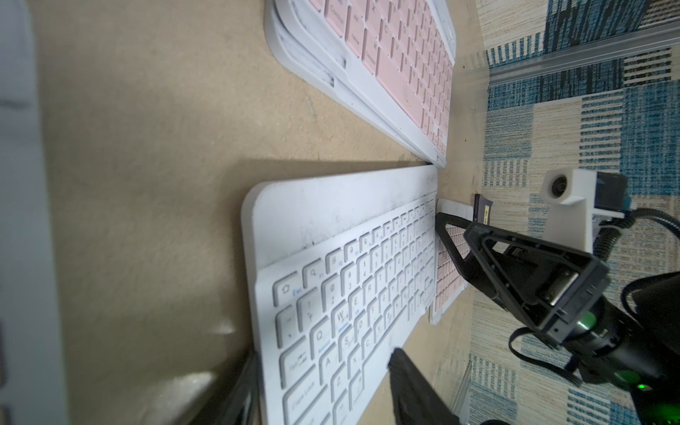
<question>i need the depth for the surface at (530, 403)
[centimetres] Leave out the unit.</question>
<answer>55.5</answer>
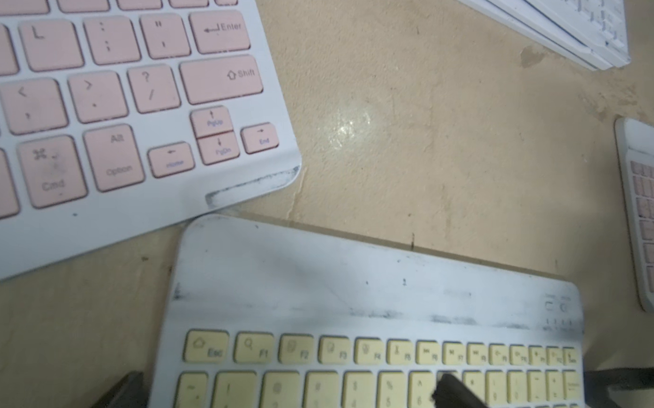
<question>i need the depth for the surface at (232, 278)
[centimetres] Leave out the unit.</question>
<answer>10.0</answer>
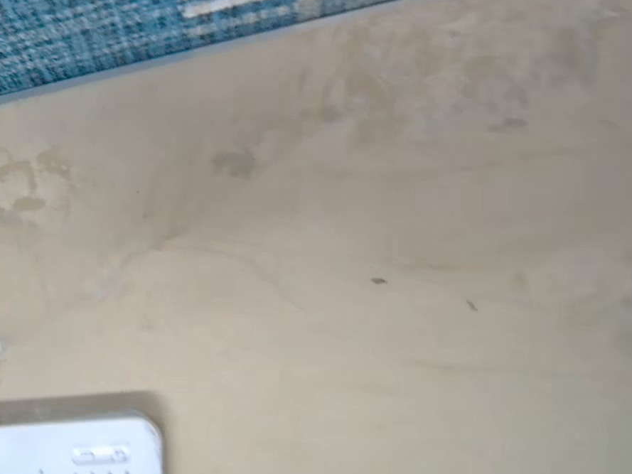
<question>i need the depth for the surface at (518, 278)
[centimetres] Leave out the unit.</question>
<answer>26.1</answer>
